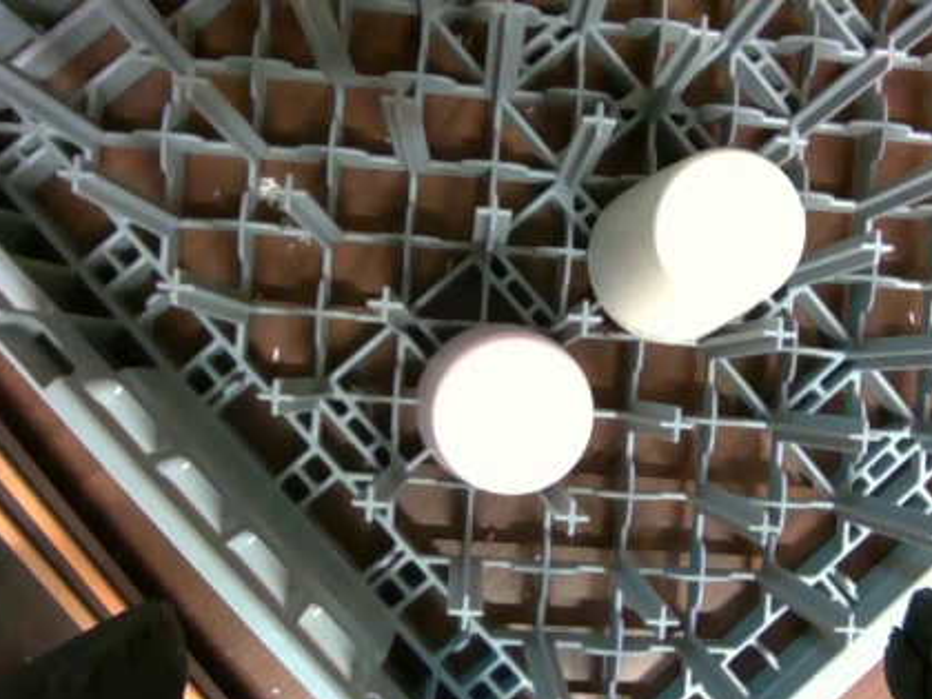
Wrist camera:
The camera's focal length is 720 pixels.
Q: Measured only along the gripper's pointing direction, how far away from the fingertips is the white cup seen at <697, 236>? No need to be exact.
A: The white cup seen at <697, 236>: 19 cm.
Q: How far to the side of the end effector does the white cup seen at <697, 236> lie? No need to be exact.
A: 6 cm right, more or less.
